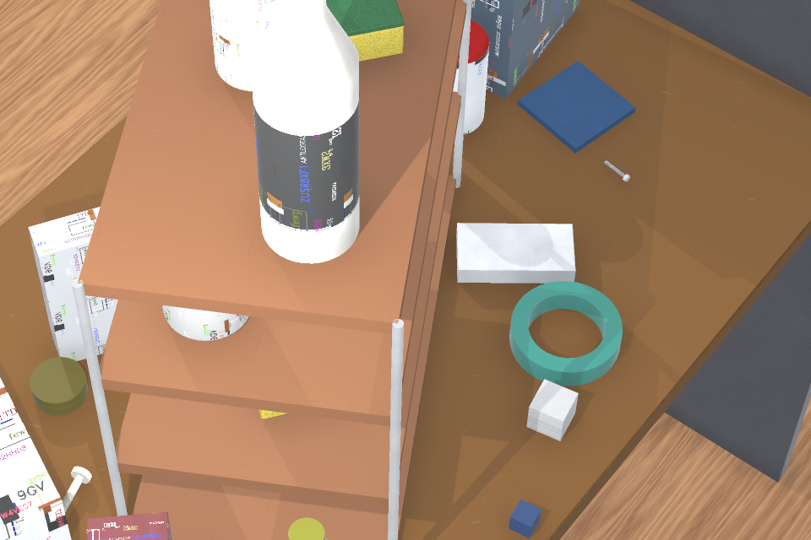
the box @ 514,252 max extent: 0.12 metres
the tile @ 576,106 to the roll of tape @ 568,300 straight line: 0.26 metres
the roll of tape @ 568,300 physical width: 0.11 metres
